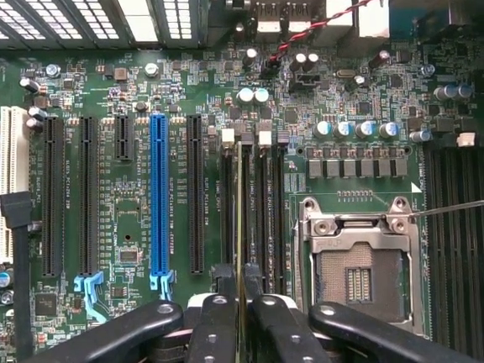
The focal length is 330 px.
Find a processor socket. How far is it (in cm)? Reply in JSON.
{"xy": [357, 270], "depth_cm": 19.4}
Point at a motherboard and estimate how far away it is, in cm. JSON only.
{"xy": [115, 297], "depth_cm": 19.1}
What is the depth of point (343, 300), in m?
0.193
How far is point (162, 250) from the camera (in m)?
0.185
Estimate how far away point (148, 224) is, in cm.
19.5
